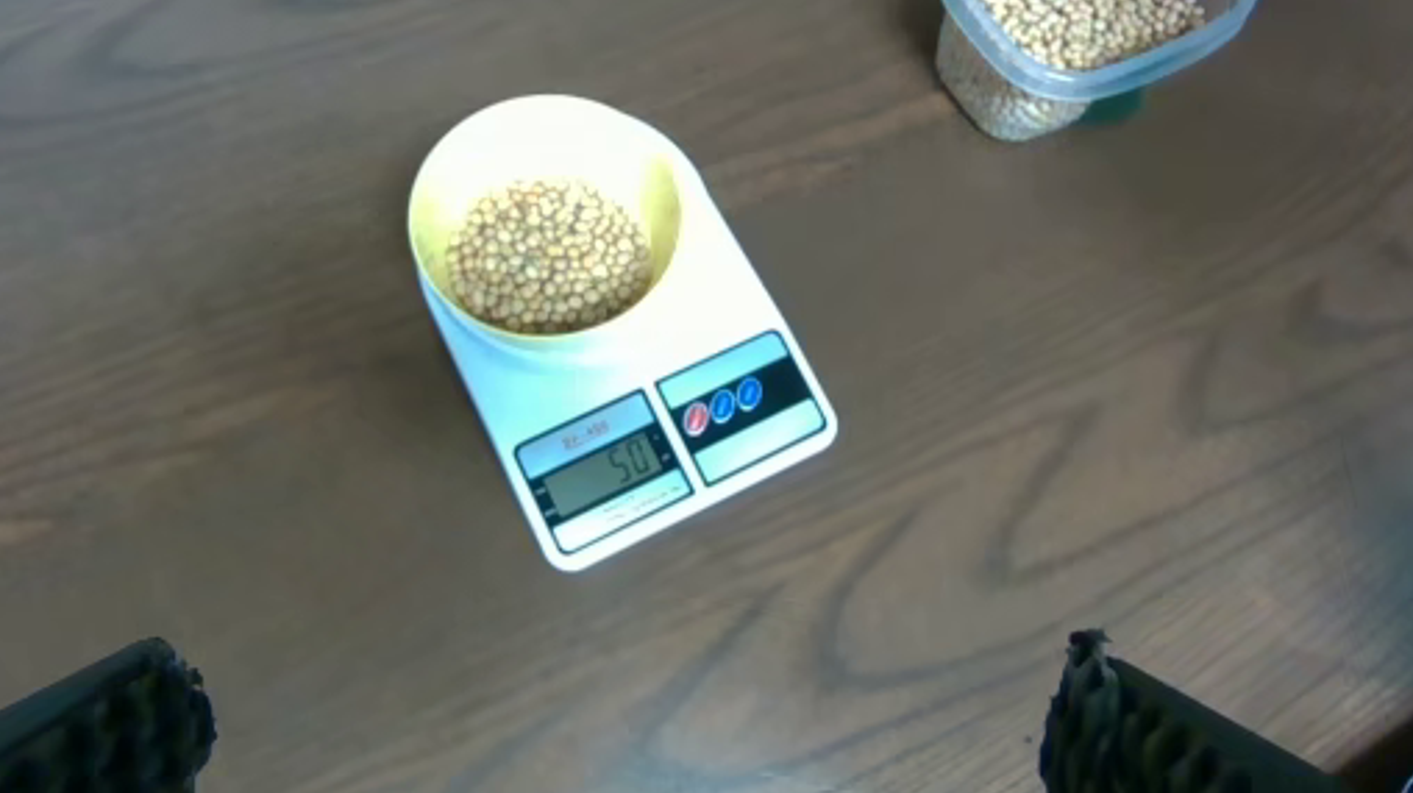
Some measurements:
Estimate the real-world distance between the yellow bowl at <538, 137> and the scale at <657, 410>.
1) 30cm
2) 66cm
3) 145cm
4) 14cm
4
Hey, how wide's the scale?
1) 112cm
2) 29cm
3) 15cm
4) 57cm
3
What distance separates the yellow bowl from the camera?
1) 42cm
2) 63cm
1
